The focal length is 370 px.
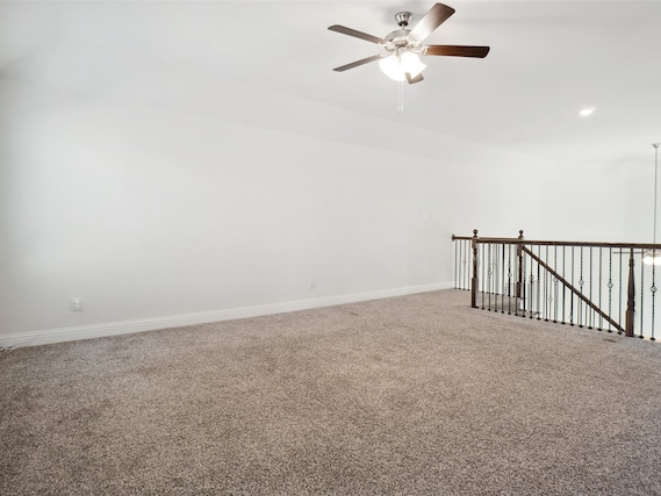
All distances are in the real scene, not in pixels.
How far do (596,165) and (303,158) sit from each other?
264 inches

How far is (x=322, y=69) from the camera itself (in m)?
3.51

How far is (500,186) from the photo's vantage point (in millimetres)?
7518

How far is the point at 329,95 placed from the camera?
4.21m

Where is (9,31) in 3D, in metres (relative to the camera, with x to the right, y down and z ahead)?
(-2.34, -1.58, 2.78)

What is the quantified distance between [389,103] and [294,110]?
1.17 m

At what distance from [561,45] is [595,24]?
31 centimetres

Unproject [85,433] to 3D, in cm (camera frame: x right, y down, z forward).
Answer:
(-129, 98, 200)

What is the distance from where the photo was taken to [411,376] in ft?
8.67

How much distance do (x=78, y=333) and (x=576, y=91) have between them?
19.0ft

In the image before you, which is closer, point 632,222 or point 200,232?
point 200,232

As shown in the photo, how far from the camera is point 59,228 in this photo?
3.56 meters

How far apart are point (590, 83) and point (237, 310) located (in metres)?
4.66

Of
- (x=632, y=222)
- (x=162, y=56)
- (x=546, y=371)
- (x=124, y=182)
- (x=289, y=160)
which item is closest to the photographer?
(x=546, y=371)

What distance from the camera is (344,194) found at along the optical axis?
5.45 m

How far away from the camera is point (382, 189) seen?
231 inches

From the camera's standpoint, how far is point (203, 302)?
4.33m

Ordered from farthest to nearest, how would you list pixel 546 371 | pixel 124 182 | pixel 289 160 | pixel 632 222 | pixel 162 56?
pixel 632 222 > pixel 289 160 > pixel 124 182 > pixel 162 56 > pixel 546 371

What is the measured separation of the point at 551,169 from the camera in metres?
8.12

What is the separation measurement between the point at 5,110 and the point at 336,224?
12.1 ft

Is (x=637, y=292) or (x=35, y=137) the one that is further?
(x=637, y=292)

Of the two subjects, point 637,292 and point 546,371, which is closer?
point 546,371

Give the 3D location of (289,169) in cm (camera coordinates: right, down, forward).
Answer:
(-54, -105, 491)
